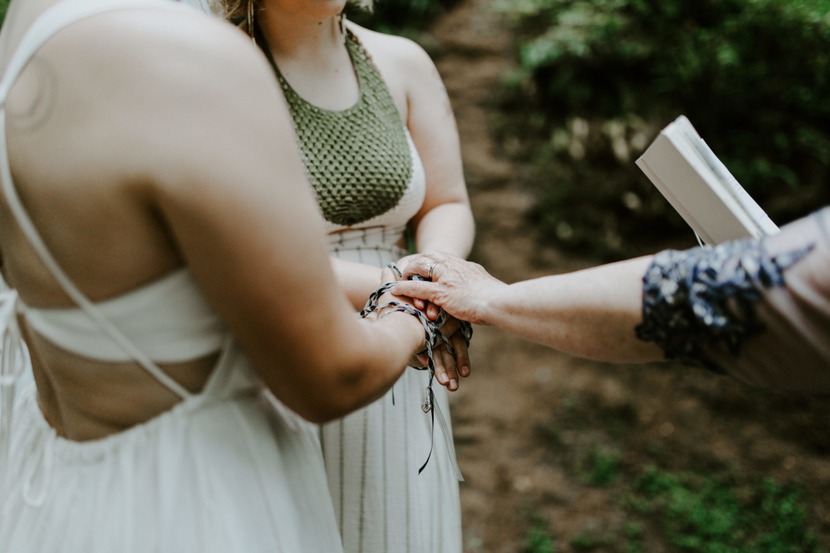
Determine whether the lace sleeve is wider than 30 cm. Yes or no?
No.

Of the open book and the lace sleeve, which one is farther from the camera?
The open book.

What's the spatial distance between the handfasting cord at (430, 345) and the open book at (701, 187)?
Roughly 45.1 cm.

